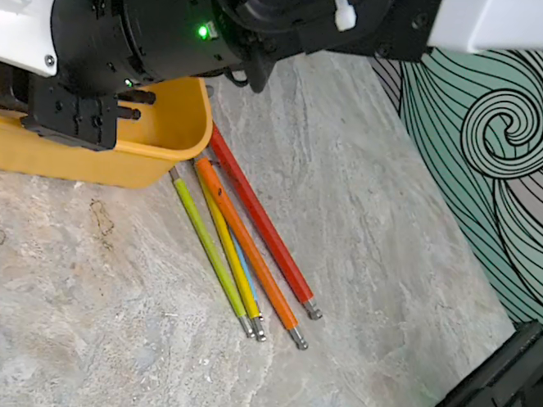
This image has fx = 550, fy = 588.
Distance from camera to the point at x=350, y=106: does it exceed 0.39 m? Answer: yes
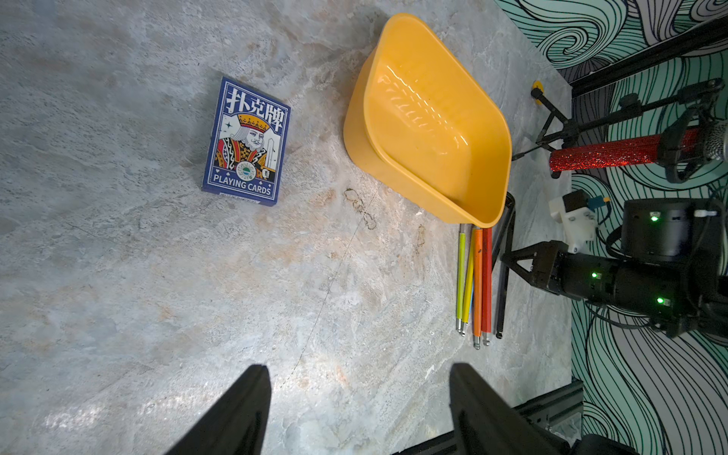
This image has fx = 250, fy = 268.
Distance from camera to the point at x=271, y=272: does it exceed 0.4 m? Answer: no
